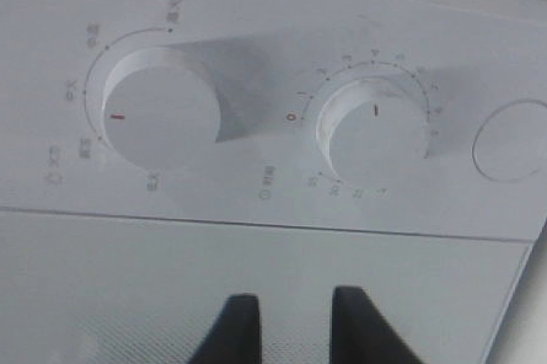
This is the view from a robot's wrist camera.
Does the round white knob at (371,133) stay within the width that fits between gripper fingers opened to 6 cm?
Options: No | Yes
Yes
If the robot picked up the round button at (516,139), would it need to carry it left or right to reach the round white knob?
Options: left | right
left
